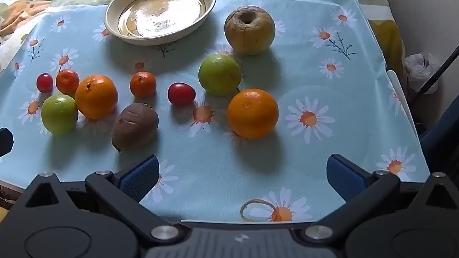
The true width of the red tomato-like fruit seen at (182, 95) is 4 cm.
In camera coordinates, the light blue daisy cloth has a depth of 37 cm.
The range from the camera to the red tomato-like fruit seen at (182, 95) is 32 cm.
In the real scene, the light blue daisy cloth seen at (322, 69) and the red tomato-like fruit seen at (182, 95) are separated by 20 cm, point to point.
